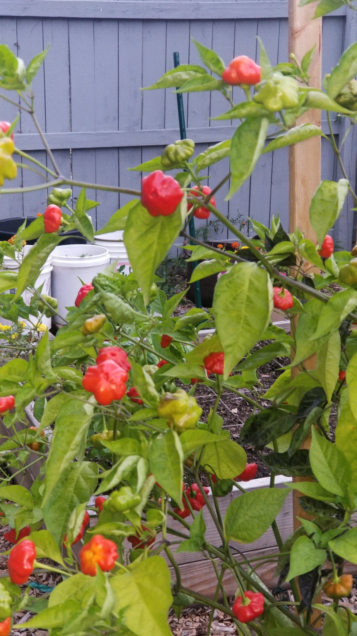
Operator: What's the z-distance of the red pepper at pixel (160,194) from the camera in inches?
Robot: 32.0 inches
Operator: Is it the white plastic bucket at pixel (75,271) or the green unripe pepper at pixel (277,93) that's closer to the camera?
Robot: The green unripe pepper
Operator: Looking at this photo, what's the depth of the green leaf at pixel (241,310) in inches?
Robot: 35.3 inches
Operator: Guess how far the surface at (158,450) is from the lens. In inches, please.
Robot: 34.7 inches
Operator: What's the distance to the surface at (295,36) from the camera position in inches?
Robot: 50.8 inches
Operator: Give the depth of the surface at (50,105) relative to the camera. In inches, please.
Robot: 198.8 inches
